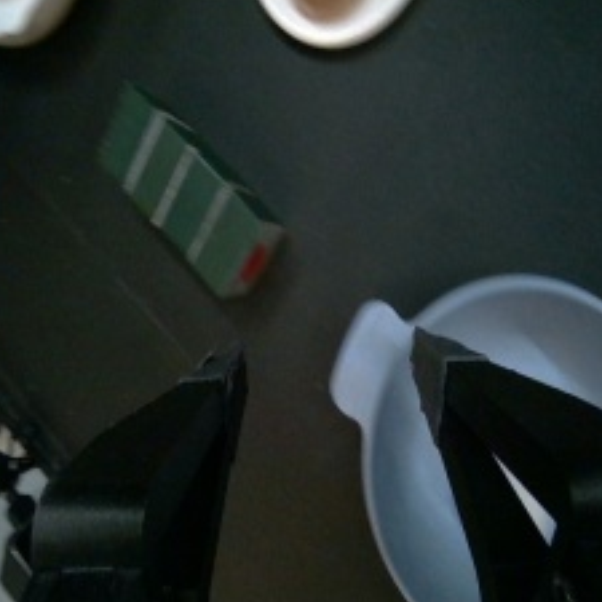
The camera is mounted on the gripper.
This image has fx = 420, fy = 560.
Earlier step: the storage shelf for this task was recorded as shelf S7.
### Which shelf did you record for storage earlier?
I recorded shelf S7.

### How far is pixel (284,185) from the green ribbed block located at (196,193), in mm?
49 millimeters

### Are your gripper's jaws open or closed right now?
My gripper's jaws are open.

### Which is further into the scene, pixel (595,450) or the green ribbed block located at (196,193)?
the green ribbed block located at (196,193)

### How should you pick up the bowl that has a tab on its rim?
Grip the tab and keep it level.

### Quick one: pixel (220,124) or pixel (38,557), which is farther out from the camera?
pixel (220,124)

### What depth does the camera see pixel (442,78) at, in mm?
212 millimeters

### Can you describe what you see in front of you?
I see a dark surface with a green block that has pale stripes and a red patch at one end, and a large pale bluish bowl with a tab on its rim. Parts of two white objects show along the top edge. My two black gripper fingers reach in from the bottom, one of them over the bowl.

